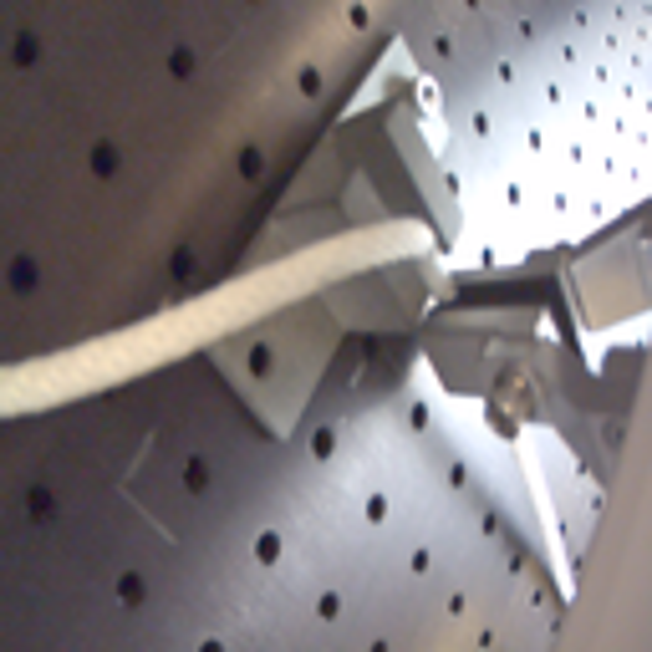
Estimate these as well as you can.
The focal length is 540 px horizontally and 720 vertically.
Is point column 410, row 486 nearer to the camera than point column 160, row 78, or the other way round? Answer in JSON.
=> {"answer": "point column 160, row 78"}
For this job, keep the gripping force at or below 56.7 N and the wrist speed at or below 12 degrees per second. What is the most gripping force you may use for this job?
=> 56.7 N
Depth check: is point column 389, row 277 in front of point column 323, row 384 from the camera's point of view? Answer in JSON.
=> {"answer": true}
Let me know whether the grey fixture at column 384, row 155 is farther from the camera than 20 cm. Answer in JSON.
=> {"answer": false}
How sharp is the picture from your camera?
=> It is blurry and low in detail, with a washed-out bright patch towards the upper right.
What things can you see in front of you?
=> I can see a cream-coloured rope-like cable, grey metal fixtures with a bolt, and a metal board full of holes.
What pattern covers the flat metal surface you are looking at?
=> Rows of dark round holes
